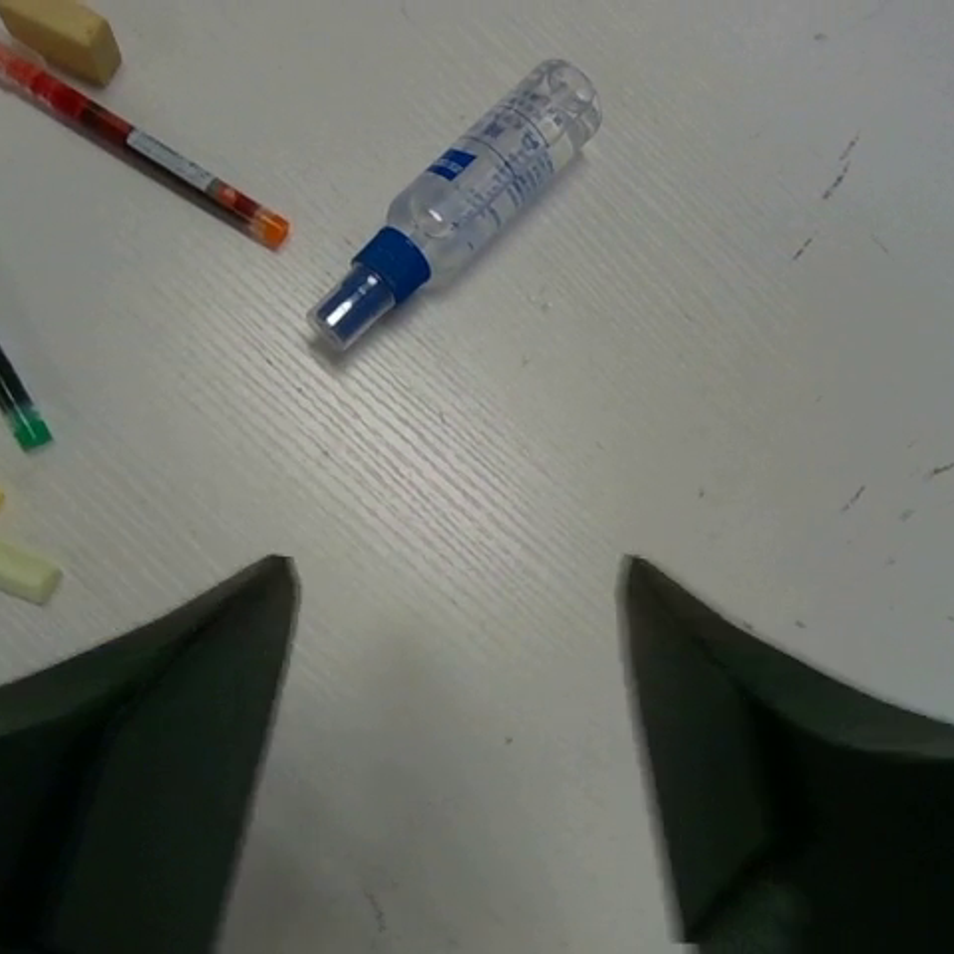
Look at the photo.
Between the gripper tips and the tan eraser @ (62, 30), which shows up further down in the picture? the gripper tips
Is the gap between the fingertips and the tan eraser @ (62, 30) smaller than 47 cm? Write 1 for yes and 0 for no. 1
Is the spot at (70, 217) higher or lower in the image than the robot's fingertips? higher
